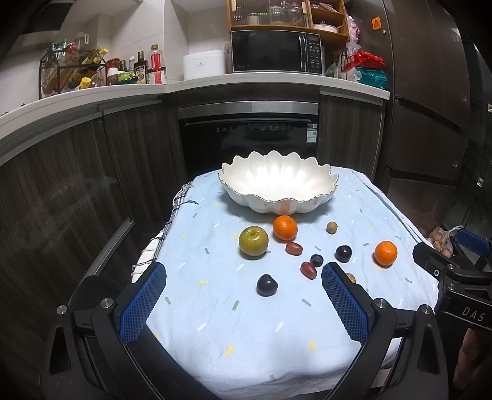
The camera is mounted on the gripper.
Input: With the gripper opened to 9 centimeters, will the green fruit at (253, 239) fit between the fingers? True or false?
Output: True
Input: What is the depth value of the pale blue cloth? I need it in centimeters.
Output: 19
Input: Report the depth value at the green fruit at (253, 239). I need it in centimeters.
Output: 28
